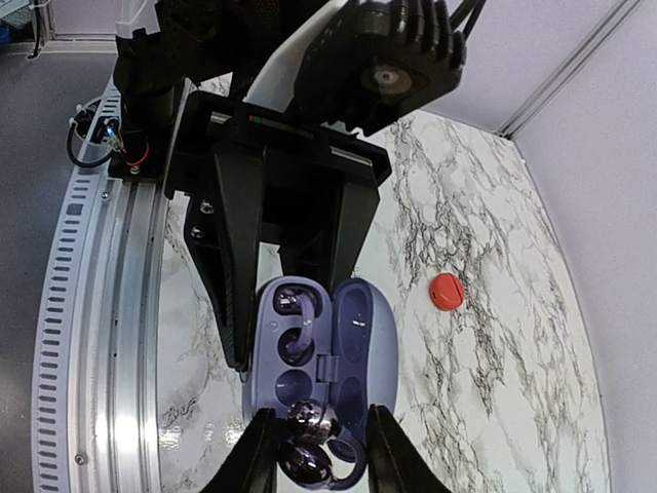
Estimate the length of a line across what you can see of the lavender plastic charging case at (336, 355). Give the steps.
Actual size ≈ 4.6 cm
Edge pixels: (255, 340), (397, 367)
Size in pixels = √((397 - 255)² + (367 - 340)²) = 145 px
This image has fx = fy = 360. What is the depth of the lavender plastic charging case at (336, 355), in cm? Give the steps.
Depth = focal length × actual size / size in pixels = 360 × 4.6 / 145 = 11.4 cm
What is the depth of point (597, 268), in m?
0.549
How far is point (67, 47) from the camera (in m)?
0.422
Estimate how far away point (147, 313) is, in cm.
31.1
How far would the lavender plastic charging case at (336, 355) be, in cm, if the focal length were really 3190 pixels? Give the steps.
Depth = focal length × actual size / size in pixels = 3190 × 4.6 / 145 = 101.2 cm
